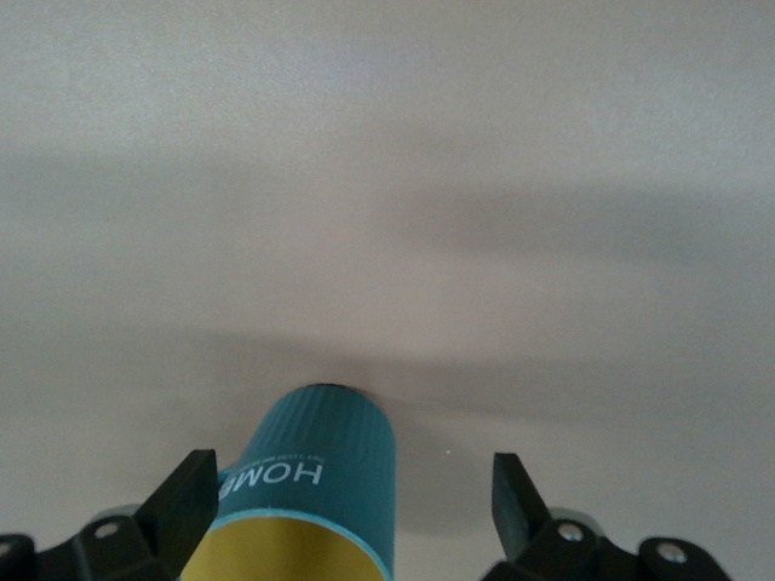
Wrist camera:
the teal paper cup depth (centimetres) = 17.4
